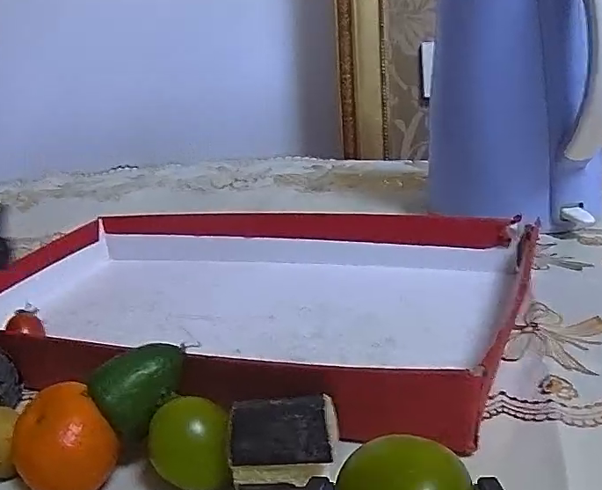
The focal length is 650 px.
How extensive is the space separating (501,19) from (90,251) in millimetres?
343

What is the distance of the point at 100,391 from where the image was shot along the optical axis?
229 mm

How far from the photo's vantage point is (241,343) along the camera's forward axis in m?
0.333

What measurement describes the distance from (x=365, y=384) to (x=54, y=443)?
11.4 centimetres

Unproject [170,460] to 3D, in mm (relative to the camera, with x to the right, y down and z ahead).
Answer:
(-46, 72, 214)

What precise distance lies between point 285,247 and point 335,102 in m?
0.717

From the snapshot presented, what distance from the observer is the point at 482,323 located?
32.6 cm

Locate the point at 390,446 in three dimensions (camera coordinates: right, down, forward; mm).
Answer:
(18, 41, 130)

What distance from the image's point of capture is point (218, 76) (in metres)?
1.114

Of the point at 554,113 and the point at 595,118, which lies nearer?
the point at 595,118

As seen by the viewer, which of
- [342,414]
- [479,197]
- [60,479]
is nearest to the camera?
[60,479]

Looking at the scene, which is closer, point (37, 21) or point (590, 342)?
point (590, 342)

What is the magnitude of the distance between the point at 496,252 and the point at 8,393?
282mm

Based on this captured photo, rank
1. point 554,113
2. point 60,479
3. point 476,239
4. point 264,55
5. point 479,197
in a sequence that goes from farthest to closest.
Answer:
point 264,55, point 479,197, point 554,113, point 476,239, point 60,479

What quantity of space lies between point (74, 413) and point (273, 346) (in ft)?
0.416

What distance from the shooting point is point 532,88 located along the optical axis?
0.446 metres

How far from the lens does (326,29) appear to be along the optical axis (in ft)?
3.528

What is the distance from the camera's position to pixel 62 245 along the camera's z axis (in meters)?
0.454

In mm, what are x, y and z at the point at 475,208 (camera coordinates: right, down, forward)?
(131, -29, 486)

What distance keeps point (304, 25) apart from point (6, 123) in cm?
58.7

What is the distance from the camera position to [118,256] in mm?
491

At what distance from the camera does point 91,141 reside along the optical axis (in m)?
1.162

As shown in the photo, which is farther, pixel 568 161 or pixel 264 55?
pixel 264 55
